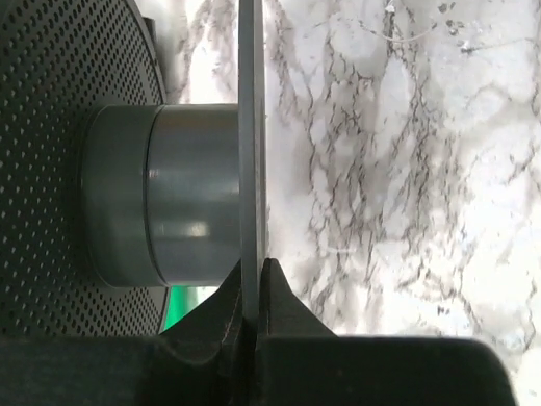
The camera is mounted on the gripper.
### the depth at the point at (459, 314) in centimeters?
31.0

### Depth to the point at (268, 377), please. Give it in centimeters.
3.1

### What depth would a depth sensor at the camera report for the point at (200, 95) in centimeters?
39.7

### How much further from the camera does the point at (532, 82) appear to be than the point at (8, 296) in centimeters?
16.6

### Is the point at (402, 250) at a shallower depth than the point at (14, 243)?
no

